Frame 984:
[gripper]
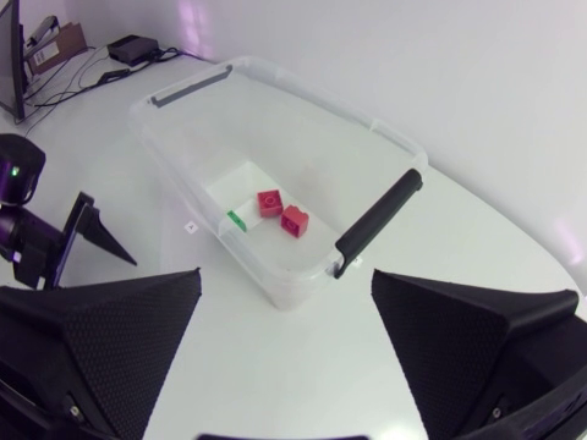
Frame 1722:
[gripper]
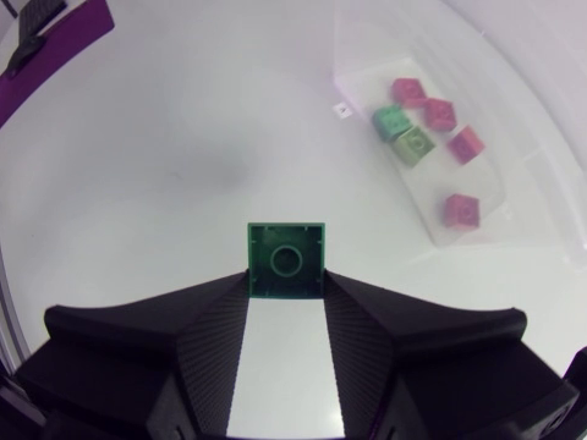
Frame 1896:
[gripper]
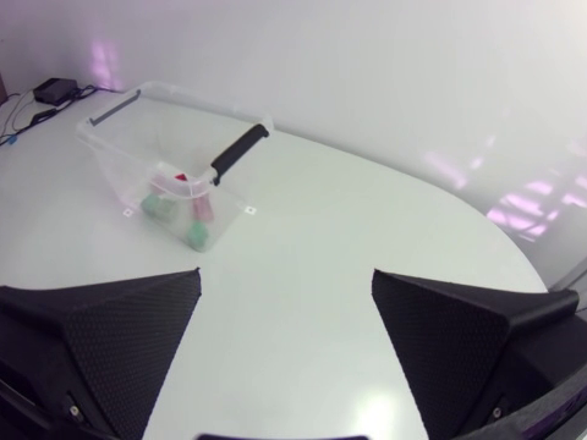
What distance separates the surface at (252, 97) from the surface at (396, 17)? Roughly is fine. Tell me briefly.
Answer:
The distance is about 0.39 m.
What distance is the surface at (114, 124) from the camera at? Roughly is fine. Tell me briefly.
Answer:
Depth: 0.40 m.
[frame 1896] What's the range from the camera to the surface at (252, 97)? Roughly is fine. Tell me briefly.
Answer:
I'd estimate 0.64 m.
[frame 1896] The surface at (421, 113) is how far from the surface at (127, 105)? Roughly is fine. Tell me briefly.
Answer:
roughly 0.59 m
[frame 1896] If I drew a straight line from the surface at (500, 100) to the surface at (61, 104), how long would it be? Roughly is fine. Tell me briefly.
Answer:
That's roughly 1.31 m.
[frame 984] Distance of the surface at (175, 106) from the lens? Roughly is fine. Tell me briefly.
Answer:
0.31 m from the camera.
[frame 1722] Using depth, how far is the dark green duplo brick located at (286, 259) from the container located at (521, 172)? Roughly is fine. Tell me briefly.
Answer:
Around 0.13 m, point to point.
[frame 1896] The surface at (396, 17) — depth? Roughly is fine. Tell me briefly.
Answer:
Roughly 0.39 m from the viewpoint.
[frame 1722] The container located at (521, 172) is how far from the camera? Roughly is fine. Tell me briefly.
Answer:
About 0.11 m from the camera.
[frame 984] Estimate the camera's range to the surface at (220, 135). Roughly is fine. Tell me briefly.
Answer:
Roughly 0.39 m.
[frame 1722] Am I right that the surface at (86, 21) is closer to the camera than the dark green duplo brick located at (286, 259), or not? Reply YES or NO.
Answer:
NO
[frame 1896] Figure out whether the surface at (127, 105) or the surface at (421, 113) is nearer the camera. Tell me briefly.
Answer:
The surface at (127, 105) sits closer.
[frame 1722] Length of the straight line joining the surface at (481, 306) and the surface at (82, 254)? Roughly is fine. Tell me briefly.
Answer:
I get 0.43 m.
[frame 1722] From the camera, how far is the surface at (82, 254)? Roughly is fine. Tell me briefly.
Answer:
About 0.24 m.
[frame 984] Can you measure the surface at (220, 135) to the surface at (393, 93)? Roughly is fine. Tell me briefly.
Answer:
Close to 0.32 m.
